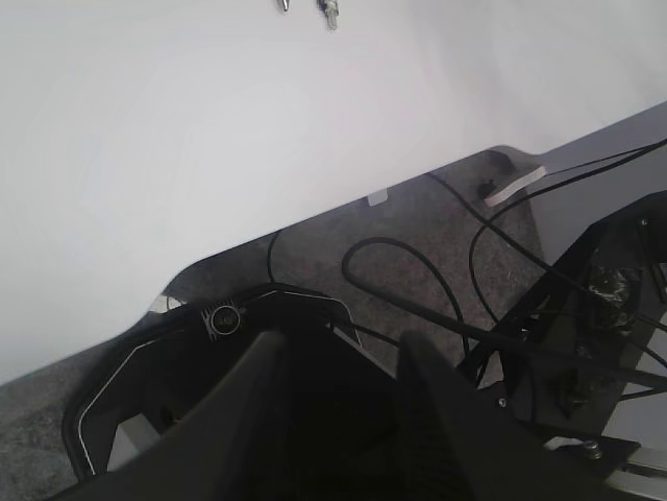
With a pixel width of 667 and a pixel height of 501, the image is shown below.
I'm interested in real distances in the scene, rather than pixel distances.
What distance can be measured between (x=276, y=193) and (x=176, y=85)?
3.84 inches

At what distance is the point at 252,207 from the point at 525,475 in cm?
30.6

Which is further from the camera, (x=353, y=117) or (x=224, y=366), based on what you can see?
(x=224, y=366)

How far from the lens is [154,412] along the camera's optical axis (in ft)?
2.471

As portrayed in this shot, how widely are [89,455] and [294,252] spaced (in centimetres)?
54.0

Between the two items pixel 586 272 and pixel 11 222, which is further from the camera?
pixel 586 272

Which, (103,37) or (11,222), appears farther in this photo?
(103,37)

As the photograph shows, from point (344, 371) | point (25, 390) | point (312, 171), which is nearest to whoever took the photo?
point (312, 171)

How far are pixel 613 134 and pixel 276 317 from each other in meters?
0.918

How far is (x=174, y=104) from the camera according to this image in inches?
13.41

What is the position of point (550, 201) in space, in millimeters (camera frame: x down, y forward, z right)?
(-88, 1427, 598)

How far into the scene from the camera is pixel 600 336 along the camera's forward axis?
1.671 feet

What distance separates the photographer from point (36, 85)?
0.304 meters

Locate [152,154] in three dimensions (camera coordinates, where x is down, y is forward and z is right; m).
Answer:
(-0.050, 0.330, -0.116)

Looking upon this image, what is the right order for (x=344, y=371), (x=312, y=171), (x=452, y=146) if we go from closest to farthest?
1. (x=312, y=171)
2. (x=452, y=146)
3. (x=344, y=371)

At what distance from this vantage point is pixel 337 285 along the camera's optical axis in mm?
1171

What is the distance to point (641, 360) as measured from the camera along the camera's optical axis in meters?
0.545

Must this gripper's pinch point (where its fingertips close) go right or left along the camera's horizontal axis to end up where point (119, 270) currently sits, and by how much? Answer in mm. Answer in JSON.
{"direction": "left", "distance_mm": 132}

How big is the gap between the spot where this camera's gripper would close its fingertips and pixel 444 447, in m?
0.045

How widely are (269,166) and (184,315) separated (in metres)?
0.602

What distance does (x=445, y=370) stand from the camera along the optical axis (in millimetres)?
97

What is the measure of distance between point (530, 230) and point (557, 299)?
3.425 ft

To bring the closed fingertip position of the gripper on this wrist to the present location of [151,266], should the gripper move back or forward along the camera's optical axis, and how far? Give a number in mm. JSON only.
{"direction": "forward", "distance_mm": 200}

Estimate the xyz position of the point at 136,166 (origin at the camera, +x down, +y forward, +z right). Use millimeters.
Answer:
(-42, 324, -125)

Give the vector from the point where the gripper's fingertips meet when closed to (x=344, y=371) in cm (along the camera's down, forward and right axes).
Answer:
(16.4, 61.1, 1.2)

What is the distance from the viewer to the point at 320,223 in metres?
1.170

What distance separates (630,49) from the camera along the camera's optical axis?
23.96 inches
